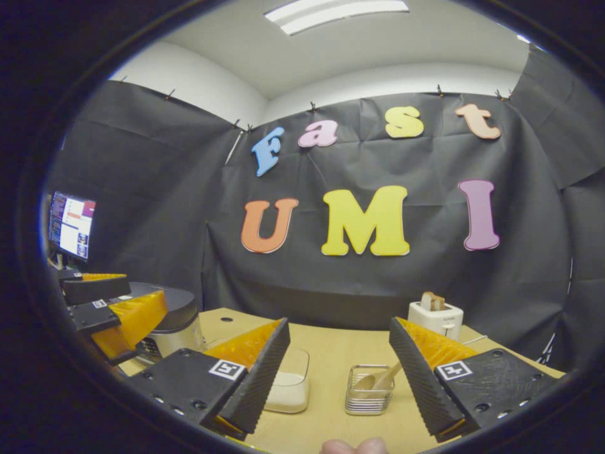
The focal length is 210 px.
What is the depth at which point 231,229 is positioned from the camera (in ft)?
3.692

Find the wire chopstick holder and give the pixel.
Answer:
(368, 398)

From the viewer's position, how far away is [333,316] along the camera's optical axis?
75.4 cm

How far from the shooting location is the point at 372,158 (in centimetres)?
86.4

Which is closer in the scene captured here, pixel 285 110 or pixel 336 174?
pixel 336 174

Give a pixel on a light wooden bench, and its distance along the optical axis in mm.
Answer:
(328, 353), 517 mm

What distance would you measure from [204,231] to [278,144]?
0.751 m

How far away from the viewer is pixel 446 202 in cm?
64.4

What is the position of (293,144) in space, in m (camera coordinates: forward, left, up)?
(1.152, 0.068, 0.563)

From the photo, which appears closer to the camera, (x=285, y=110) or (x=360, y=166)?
(x=360, y=166)

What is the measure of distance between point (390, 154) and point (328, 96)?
125.3cm

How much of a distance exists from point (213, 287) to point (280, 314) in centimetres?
47.5

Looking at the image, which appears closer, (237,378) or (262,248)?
(237,378)

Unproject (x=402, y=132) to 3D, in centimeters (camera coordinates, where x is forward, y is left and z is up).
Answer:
(82.5, -45.5, 54.2)

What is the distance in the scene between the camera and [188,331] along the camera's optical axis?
30.6cm

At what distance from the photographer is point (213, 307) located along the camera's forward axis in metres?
1.052

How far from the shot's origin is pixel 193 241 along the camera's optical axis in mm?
1098

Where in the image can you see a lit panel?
(340,14)

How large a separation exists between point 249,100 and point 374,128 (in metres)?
1.587

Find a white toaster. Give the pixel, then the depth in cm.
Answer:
(435, 316), 41.6 cm

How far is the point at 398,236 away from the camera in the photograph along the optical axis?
2.320 feet
